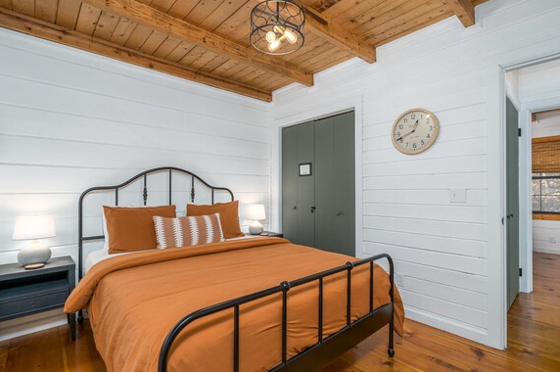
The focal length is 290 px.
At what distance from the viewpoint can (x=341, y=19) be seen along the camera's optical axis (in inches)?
100

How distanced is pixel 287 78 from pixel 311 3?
1.43 meters

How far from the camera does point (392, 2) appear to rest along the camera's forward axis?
92.2 inches

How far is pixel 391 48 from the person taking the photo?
9.63 feet

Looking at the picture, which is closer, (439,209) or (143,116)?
(439,209)

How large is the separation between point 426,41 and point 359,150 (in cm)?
114

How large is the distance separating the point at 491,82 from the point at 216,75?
2.88 metres

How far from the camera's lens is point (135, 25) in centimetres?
259

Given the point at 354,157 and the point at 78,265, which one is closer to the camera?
the point at 78,265

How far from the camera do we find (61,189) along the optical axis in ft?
8.56

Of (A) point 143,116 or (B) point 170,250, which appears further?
(A) point 143,116

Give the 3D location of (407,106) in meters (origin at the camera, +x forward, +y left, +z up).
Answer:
(2.80, -1.21, 0.75)

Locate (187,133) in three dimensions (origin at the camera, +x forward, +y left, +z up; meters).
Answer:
(3.46, 1.10, 0.62)

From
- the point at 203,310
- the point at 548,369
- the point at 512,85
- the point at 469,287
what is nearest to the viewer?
the point at 203,310

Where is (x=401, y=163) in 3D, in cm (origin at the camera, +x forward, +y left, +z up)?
(283, -118, 21)

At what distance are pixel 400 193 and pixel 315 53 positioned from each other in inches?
67.5

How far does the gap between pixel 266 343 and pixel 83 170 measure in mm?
2459

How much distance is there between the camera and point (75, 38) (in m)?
2.68

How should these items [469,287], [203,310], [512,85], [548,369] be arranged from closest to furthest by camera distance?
1. [203,310]
2. [548,369]
3. [469,287]
4. [512,85]

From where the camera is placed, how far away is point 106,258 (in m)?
2.18

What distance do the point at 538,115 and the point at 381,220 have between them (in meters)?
4.26

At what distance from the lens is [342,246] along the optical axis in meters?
3.38

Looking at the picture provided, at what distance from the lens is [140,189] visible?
3.08 m
